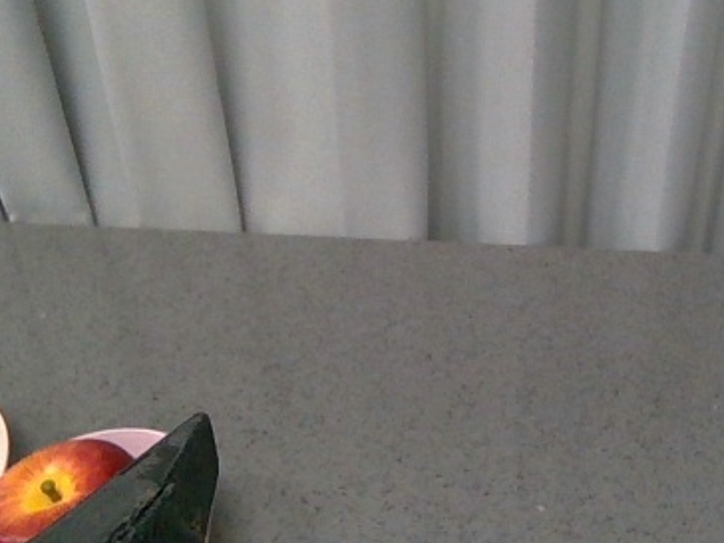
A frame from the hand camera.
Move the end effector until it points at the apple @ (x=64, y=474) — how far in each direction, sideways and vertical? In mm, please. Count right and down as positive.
-195, 205
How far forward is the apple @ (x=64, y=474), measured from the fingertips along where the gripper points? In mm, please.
193
